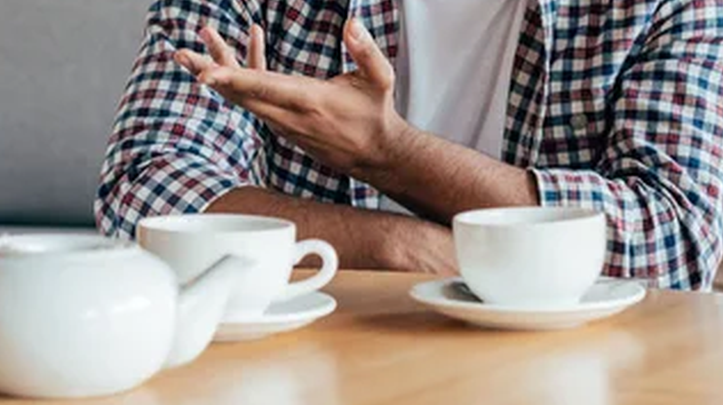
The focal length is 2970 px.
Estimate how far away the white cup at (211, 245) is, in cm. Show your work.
Edges: (139, 246), (331, 246)
Physical size ≈ 12.6 cm
Apparent size = 331 - 139 = 192 px
Distance = focal length · physical size / apparent size = 2970 · 12.6 / 192 = 194.9 cm
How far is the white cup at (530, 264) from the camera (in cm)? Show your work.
Edges: (455, 252), (606, 252)
Physical size ≈ 10.2 cm
Apparent size = 606 - 455 = 151 px
Distance = focal length · physical size / apparent size = 2970 · 10.2 / 151 = 200.6 cm
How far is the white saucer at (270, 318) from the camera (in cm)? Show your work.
Edges: (214, 339), (336, 300)
Physical size ≈ 8.5 cm
Apparent size = √((336 - 214)² + (339 - 300)²) = 128 px
Distance = focal length · physical size / apparent size = 2970 · 8.5 / 128 = 197.2 cm
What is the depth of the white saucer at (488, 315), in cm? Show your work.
Edges: (410, 297), (646, 295)
Physical size ≈ 15.9 cm
Apparent size = √((646 - 410)² + (297 - 295)²) = 236 px
Distance = focal length · physical size / apparent size = 2970 · 15.9 / 236 = 200.1 cm
